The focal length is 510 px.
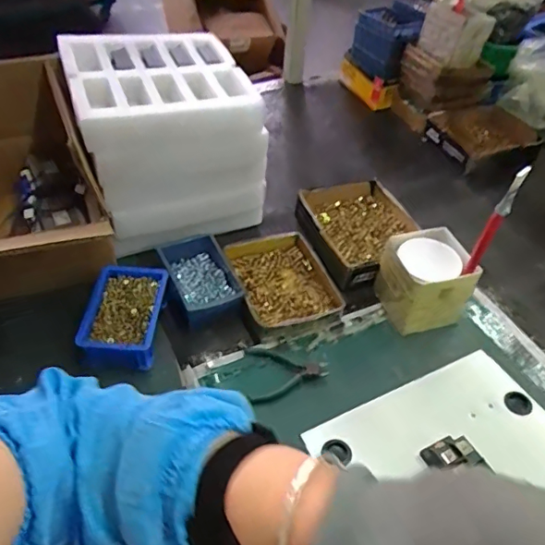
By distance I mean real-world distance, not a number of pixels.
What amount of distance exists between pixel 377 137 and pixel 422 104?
0.466 feet

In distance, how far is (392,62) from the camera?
4.137ft

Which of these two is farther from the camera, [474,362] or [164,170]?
[164,170]

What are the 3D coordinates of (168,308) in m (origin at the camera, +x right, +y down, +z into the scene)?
(-0.151, 0.053, 0.747)

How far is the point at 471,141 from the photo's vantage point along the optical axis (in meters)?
1.17

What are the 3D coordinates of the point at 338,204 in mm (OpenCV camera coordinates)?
(122, -125, 950)

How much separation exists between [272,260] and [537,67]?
80.3 centimetres

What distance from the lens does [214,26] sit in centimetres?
173.9

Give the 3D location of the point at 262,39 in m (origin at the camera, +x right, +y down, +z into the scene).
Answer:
(-0.037, -0.897, 1.978)

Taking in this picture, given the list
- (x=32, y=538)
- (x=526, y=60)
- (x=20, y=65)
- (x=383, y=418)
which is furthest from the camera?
(x=526, y=60)

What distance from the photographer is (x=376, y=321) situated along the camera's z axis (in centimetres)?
79.2

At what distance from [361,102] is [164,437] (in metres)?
1.19

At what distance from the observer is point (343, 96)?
1.32 m

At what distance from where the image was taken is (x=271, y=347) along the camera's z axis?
2.449ft

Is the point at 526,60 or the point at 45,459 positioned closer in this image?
the point at 45,459

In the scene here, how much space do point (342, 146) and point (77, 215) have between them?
0.60 m

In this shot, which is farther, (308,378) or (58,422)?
(308,378)

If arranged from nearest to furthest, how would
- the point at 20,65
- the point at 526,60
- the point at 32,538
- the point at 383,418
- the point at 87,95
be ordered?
the point at 32,538
the point at 383,418
the point at 20,65
the point at 87,95
the point at 526,60

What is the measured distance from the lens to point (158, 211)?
2.564 ft

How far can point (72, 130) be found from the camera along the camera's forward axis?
0.82 meters

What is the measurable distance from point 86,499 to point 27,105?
2.061 feet

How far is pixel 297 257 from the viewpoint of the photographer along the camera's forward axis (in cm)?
85.3

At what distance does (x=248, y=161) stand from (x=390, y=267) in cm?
27.1
